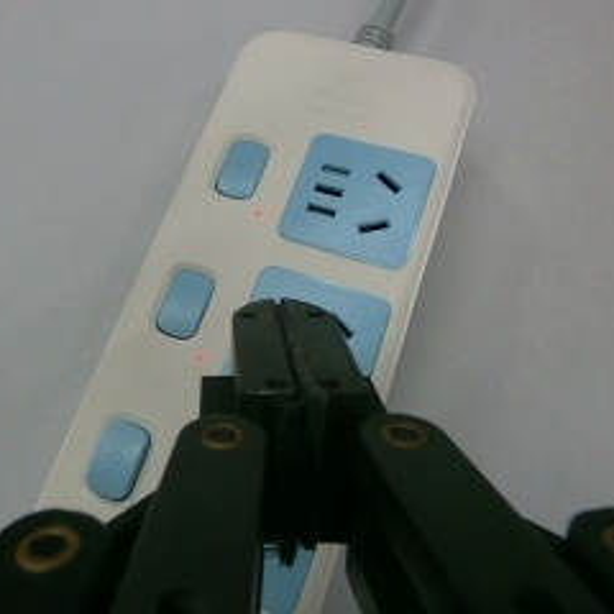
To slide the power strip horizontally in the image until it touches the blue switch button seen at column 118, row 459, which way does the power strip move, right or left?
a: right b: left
b
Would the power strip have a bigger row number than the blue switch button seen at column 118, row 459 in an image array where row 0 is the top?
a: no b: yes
a
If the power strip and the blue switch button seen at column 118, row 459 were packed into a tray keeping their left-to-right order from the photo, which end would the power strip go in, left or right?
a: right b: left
a
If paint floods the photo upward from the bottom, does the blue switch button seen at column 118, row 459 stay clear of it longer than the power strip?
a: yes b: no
b
